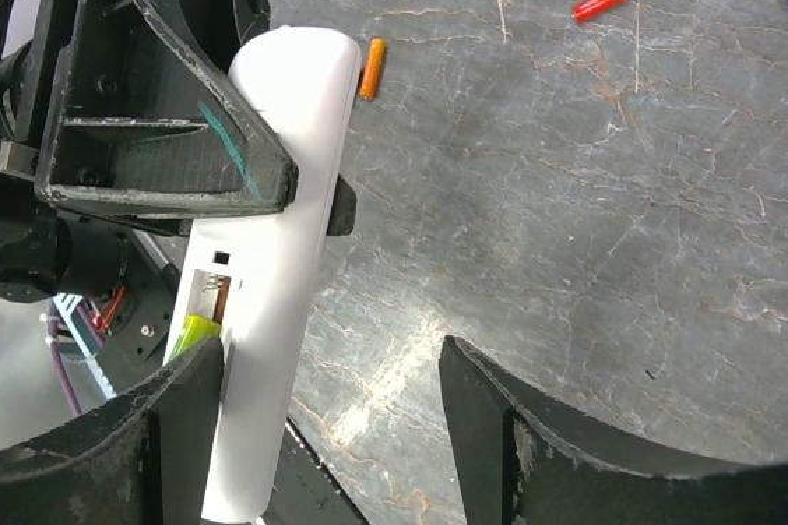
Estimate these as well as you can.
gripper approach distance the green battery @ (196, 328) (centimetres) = 0.6
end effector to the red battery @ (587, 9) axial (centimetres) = 25.2
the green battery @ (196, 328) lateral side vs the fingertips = left
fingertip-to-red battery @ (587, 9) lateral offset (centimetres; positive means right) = 15.6
